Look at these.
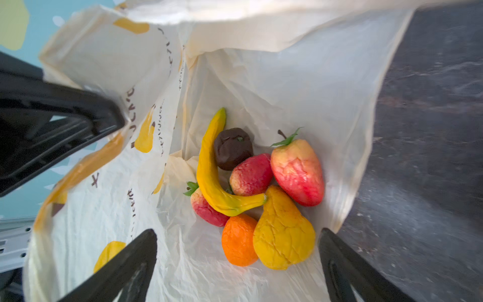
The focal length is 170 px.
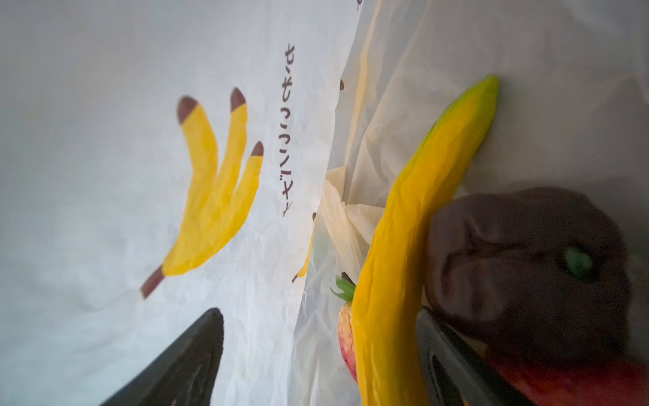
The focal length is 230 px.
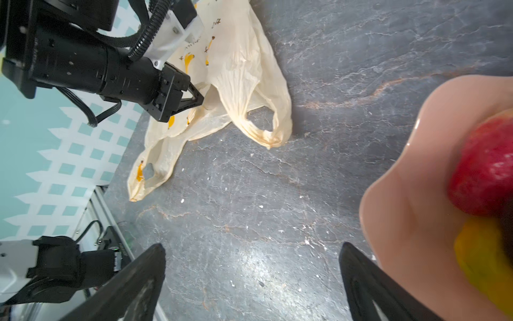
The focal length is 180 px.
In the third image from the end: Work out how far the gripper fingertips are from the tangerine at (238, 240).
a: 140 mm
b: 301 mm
a
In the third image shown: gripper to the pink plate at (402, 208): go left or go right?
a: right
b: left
a
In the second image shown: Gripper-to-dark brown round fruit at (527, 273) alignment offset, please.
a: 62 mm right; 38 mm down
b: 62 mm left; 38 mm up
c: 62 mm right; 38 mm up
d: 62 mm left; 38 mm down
c
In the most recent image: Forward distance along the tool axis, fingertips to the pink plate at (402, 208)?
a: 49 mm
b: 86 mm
a
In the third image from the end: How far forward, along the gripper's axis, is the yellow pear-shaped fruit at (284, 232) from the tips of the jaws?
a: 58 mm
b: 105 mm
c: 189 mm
a
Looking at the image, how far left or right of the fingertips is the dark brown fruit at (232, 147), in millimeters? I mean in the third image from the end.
9 mm left
